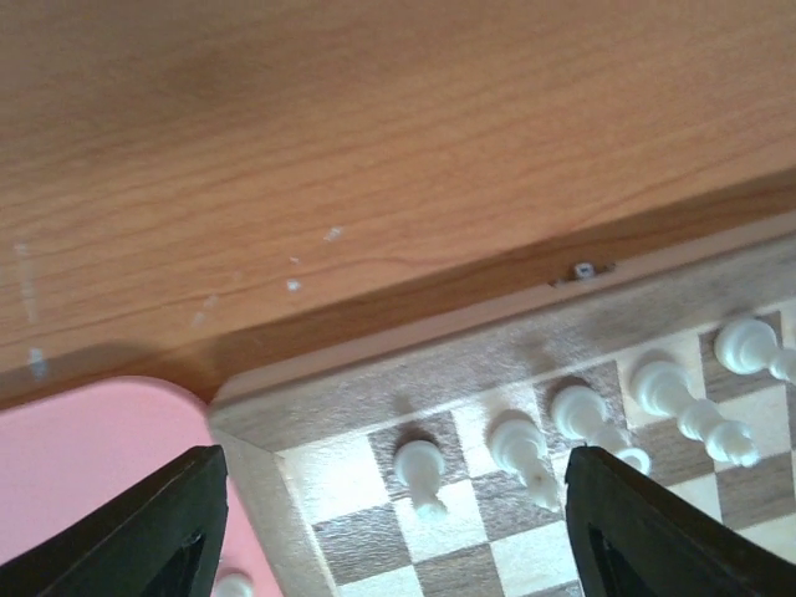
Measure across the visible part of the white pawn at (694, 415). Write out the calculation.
Actual size: about 4.3 cm
Edges: (642, 368), (749, 465)
Apparent size = sqrt((749 - 642)^2 + (465 - 368)^2) = 144 px
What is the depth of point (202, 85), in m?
0.162
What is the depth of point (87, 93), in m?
0.160
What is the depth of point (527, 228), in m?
0.181
